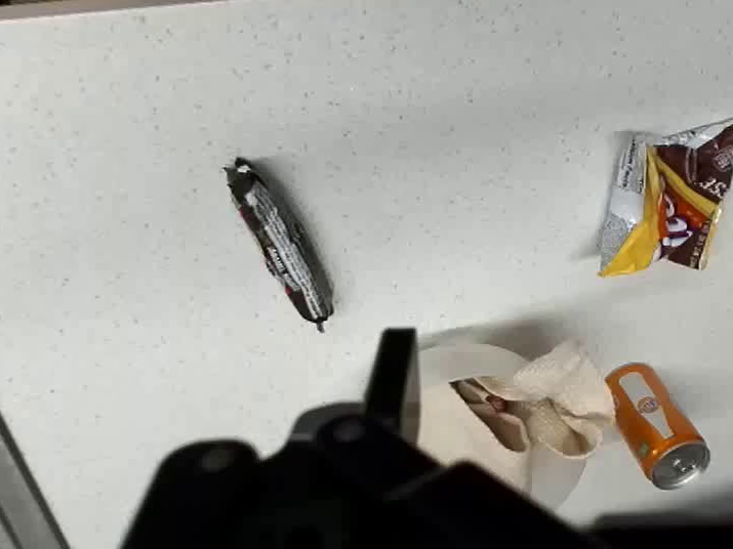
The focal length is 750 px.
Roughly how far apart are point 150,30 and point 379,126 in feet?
0.478

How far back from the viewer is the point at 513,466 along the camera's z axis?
531mm

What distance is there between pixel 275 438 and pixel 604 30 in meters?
0.406

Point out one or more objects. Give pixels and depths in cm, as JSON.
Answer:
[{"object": "bowl", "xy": [467, 362], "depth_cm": 53.6}, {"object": "towel", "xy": [570, 391], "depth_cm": 53.2}]

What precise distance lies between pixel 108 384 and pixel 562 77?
0.392 meters

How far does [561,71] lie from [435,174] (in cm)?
11.2

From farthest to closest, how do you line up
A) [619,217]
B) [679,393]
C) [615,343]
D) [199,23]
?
1. [679,393]
2. [615,343]
3. [619,217]
4. [199,23]

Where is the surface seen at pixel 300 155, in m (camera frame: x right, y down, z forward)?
(-0.041, -0.078, 0.503)

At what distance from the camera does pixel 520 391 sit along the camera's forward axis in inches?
22.04

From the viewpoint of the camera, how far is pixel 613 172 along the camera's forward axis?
0.543m

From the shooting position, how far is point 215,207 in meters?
0.514

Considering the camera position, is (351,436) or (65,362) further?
(65,362)

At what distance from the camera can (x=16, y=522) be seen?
2.076ft

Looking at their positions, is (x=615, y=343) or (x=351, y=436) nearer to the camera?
(x=351, y=436)

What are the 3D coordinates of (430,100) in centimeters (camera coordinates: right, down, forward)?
(4.3, -11.5, 49.4)

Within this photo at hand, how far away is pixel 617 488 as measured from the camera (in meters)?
0.746

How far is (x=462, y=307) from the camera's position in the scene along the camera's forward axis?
0.589 m

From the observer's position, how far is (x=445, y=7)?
0.463 metres
